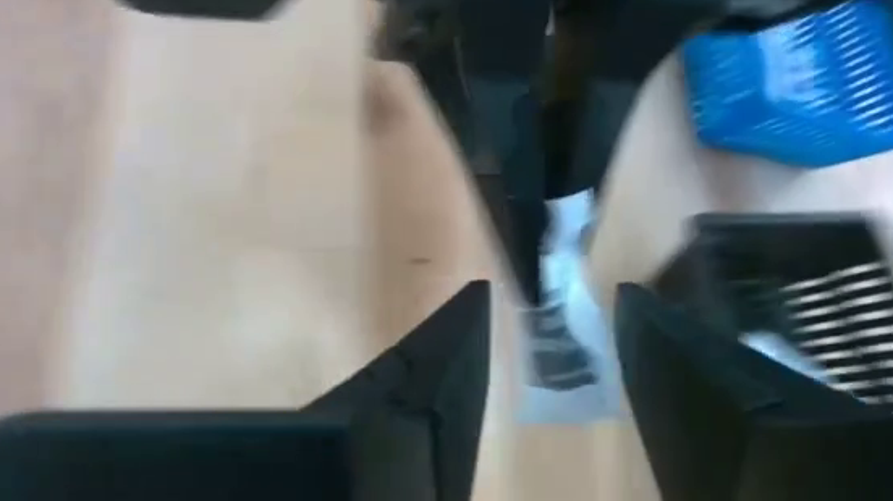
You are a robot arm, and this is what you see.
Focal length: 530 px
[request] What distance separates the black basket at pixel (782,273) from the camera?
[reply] 10.1 inches
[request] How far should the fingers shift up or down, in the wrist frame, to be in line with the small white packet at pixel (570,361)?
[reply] down by 1.0 inches
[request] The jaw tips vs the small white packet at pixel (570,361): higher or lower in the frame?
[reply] higher
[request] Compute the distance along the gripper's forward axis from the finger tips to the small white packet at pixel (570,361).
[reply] 0.5 inches
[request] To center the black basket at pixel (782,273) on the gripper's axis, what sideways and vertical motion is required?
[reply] right by 5.0 inches; down by 2.5 inches
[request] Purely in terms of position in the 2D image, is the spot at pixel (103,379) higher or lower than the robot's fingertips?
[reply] lower
